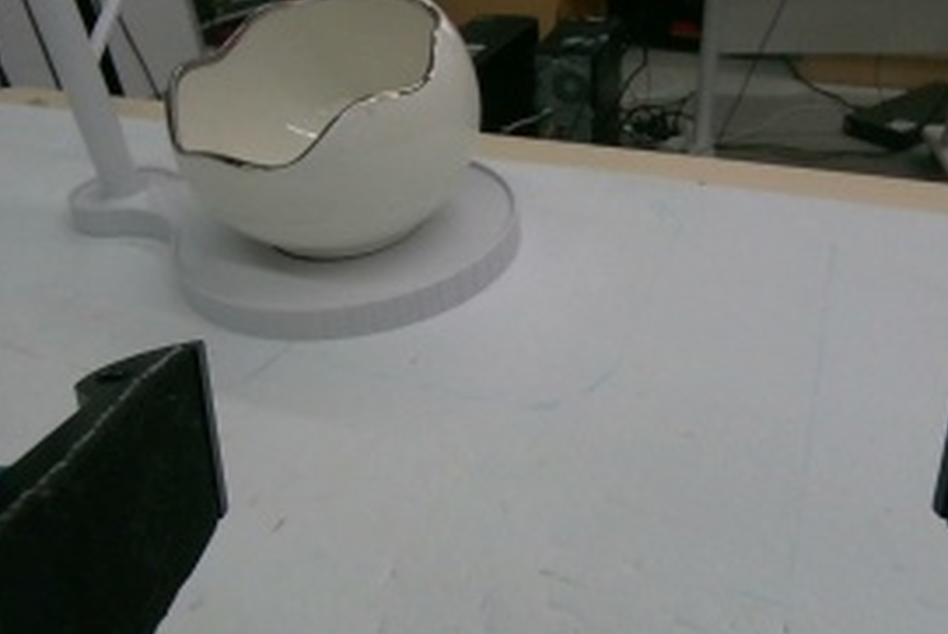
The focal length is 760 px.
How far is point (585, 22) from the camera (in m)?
1.888
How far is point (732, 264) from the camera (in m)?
0.342
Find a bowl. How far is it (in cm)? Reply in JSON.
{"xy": [365, 106], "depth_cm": 28.1}
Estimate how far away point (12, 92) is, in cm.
69.4
